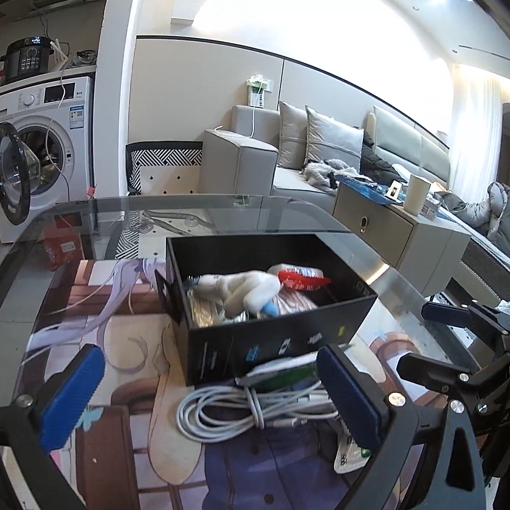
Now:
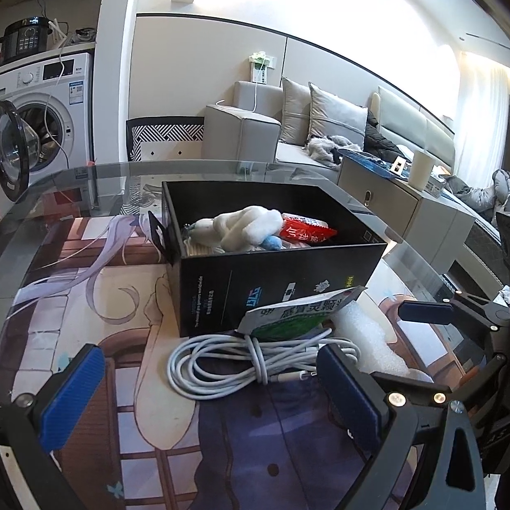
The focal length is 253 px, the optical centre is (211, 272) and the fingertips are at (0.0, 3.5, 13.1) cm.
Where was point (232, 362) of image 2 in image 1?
[233, 410]
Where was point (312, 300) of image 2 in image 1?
[304, 361]
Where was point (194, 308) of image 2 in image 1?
[200, 364]
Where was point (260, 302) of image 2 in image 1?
[258, 358]
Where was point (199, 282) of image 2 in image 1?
[204, 346]
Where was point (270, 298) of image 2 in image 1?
[267, 353]
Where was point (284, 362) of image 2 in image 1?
[278, 412]
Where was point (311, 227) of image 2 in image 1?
[307, 278]
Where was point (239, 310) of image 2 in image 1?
[240, 365]
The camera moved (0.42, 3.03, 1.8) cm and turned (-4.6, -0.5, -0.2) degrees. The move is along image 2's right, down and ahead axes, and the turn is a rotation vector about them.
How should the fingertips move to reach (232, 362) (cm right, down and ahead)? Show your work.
Match in image 1: (233, 410)
Lens distortion: too large to triangulate
Depth by eye: about 16.9 cm
Right of the camera: about 1.5 cm
Down from the camera: about 6.3 cm
Offset = (right, down, depth) - fingertips = (1.5, 6.3, 16.9) - (0.0, 3.5, 13.1) = (1.5, 2.8, 3.8) cm
If I closed now, would that point be between the fingertips? no
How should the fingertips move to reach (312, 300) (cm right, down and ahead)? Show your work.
Match in image 1: (304, 361)
Lens distortion: too large to triangulate
Depth by eye: about 14.2 cm
Right of the camera: about 6.0 cm
Down from the camera: about 1.7 cm
Offset = (right, down, depth) - fingertips = (6.0, 1.7, 14.2) - (0.0, 3.5, 13.1) = (6.0, -1.8, 1.1) cm
If I closed now, would that point be between the fingertips? no
